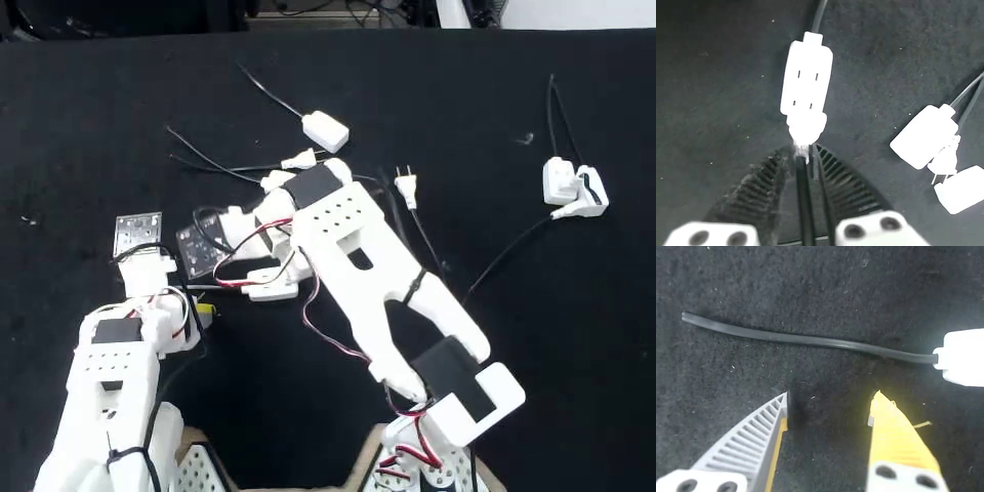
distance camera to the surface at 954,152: 21.5 centimeters
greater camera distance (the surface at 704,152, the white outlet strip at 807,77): The surface at 704,152
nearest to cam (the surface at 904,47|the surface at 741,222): The surface at 741,222
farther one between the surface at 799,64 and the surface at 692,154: The surface at 692,154
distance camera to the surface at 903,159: 20.2 centimeters
